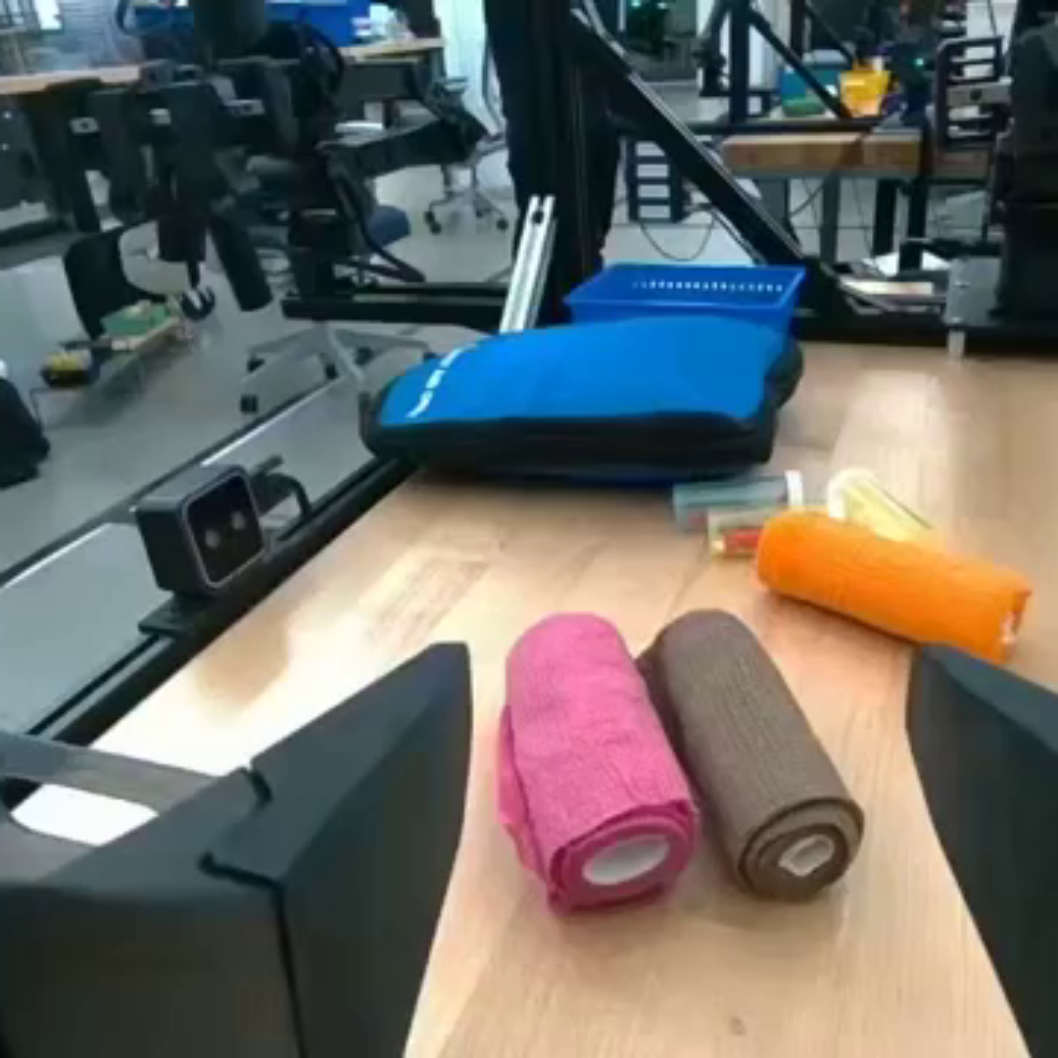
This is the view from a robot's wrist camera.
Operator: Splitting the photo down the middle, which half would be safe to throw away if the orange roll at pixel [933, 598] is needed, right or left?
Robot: left
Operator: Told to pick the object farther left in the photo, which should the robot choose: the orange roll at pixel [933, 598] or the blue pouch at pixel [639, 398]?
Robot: the blue pouch
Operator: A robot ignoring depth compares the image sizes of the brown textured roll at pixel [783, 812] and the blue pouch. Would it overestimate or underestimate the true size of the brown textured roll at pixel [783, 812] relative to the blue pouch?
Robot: overestimate
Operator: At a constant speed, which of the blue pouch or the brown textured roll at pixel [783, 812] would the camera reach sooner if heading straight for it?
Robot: the brown textured roll
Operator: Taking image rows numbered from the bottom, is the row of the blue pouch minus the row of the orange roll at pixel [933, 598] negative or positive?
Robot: positive
